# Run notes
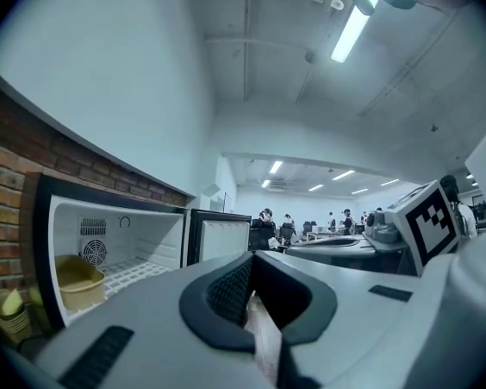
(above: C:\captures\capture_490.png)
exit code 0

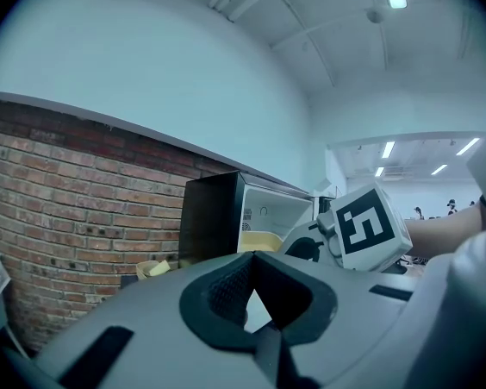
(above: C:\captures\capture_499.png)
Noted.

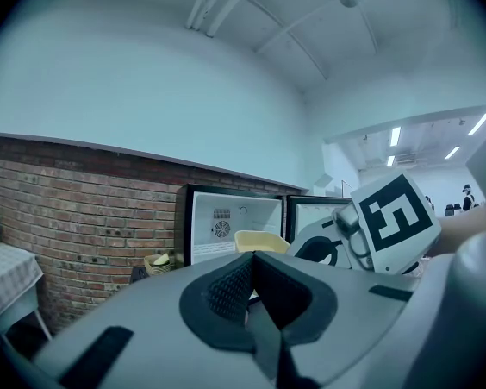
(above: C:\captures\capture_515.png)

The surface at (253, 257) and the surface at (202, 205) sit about 527mm from each other.
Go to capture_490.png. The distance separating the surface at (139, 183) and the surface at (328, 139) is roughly 2586mm.
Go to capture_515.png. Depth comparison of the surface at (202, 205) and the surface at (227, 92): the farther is the surface at (227, 92).
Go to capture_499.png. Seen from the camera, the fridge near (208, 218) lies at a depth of 308mm.
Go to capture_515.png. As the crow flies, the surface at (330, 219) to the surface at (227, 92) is 1206mm.
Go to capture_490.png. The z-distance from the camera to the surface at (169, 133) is 912mm.
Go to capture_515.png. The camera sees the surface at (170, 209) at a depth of 798mm.
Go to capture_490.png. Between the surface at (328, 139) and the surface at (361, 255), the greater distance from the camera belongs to the surface at (328, 139).
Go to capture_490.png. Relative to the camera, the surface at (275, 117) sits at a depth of 1930mm.
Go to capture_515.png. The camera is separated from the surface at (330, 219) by 154mm.
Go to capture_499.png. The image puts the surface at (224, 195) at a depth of 268mm.
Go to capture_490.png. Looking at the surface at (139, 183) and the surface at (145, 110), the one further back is the surface at (139, 183).
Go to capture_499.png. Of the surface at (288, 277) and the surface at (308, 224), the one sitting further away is the surface at (308, 224).
